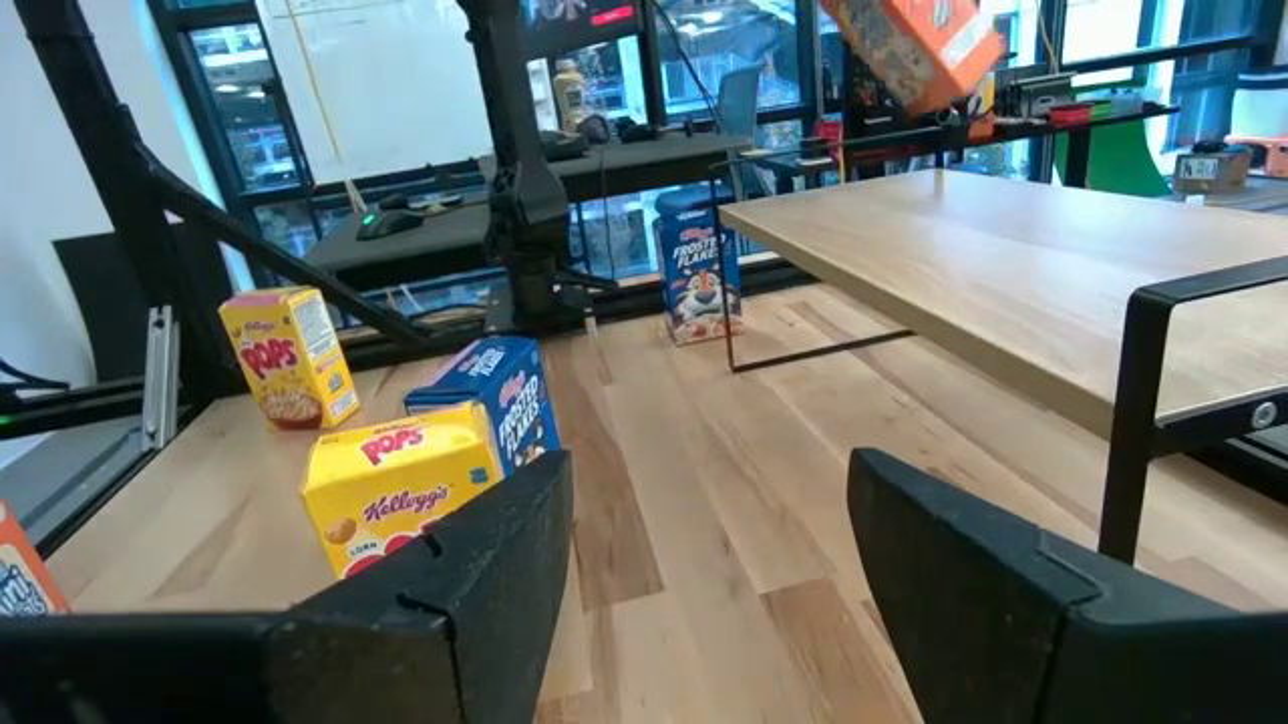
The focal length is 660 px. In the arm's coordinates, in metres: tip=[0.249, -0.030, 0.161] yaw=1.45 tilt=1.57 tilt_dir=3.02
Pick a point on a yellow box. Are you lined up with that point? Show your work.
Yellow box: pixel (395, 493)
Going straight down, the gripper lands: below the image
Offset right in the image ≈ -0.123 m
Offset up in the image ≈ 0.128 m
Image right, in the arm's axes = (cos(yaw), sin(yaw)) = (cos(1.45), sin(1.45)) = (0.121, 0.993)
Image up, in the arm's axes = (-sin(yaw), cos(yaw)) = (-0.993, 0.121)
Move = offset right · image right + offset up · image up = -0.123 · (0.121, 0.993) + 0.128 · (-0.993, 0.121) = (-0.142, -0.107) m
New position = tip + move = (0.249, -0.030) + (-0.142, -0.107) = (0.107, -0.137) m
Distance to move = √((-0.142)² + (-0.107)²) = 0.178 m
Lined up (within 0.02 m)? 0.178 ≥ 0.02, so no
